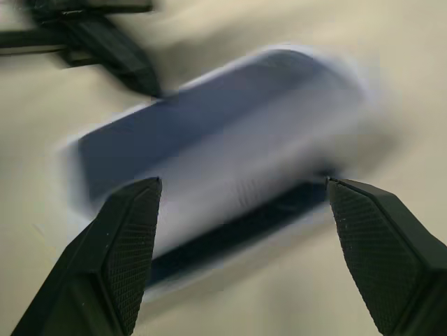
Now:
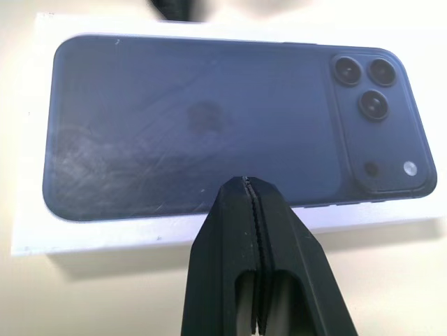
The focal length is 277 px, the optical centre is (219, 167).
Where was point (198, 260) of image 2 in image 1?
on the gripper
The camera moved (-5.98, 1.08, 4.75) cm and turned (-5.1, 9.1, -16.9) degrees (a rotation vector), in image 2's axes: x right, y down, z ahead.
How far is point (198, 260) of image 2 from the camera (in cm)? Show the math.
Same point in image 1: it moves with the camera, so can't triangulate
Depth ≈ 6.2 cm
